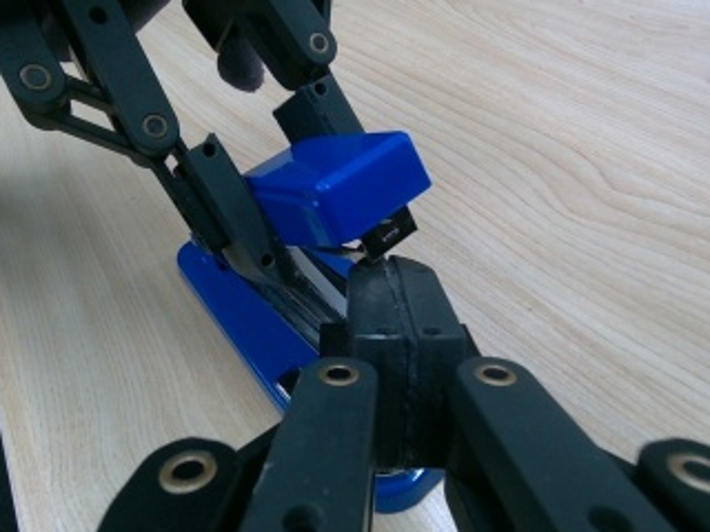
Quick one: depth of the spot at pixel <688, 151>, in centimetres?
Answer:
22 centimetres
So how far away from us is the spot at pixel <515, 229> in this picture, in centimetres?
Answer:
20 centimetres
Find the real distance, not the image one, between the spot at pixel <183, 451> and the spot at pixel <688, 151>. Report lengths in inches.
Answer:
10 inches
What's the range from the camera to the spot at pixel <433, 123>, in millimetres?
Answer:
261 millimetres
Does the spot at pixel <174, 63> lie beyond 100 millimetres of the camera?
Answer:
Yes
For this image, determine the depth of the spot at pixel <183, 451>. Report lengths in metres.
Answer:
0.06 metres
